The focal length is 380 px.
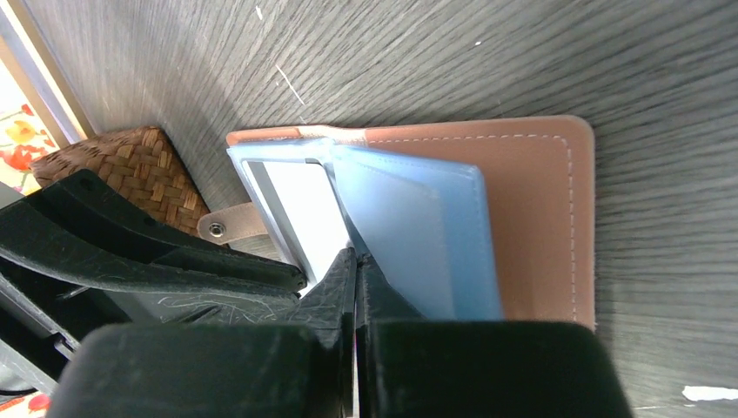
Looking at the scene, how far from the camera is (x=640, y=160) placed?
0.230 ft

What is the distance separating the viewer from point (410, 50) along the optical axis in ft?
0.303

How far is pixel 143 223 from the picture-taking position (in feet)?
0.582

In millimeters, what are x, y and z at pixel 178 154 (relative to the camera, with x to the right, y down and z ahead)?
(-134, -43, 271)

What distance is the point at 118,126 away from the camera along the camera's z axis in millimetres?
358

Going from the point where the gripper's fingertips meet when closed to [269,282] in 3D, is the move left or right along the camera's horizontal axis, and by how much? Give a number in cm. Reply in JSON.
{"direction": "left", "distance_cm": 4.2}

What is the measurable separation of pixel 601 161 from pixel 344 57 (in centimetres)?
7.2

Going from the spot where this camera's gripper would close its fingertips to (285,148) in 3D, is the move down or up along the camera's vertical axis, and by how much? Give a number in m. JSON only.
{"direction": "up", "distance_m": 0.044}

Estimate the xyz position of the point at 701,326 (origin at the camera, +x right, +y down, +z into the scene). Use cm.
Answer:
(7.1, 2.4, 7.8)

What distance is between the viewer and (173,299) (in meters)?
0.156

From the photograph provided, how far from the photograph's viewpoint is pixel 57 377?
5.85 inches

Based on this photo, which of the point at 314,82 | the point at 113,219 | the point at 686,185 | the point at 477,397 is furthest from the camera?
the point at 113,219

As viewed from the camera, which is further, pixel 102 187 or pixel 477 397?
pixel 102 187

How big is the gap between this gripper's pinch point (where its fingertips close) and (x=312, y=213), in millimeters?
27

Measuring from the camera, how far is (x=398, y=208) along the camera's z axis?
0.119 metres

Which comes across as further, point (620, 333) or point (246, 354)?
point (620, 333)

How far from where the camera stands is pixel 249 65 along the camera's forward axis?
146 millimetres

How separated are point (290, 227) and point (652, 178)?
0.138 m

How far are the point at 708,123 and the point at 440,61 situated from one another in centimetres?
5.2

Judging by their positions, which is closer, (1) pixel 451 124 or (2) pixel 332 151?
(1) pixel 451 124

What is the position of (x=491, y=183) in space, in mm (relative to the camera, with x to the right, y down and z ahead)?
(32, -8, 96)

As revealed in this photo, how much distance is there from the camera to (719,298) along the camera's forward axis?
0.073m

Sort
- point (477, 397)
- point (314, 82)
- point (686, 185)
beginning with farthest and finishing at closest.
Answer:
1. point (314, 82)
2. point (686, 185)
3. point (477, 397)

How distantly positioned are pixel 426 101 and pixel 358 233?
60 millimetres

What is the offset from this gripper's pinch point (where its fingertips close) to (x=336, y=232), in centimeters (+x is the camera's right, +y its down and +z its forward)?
(-0.8, -1.1, 0.1)

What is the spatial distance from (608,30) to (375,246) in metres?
0.092
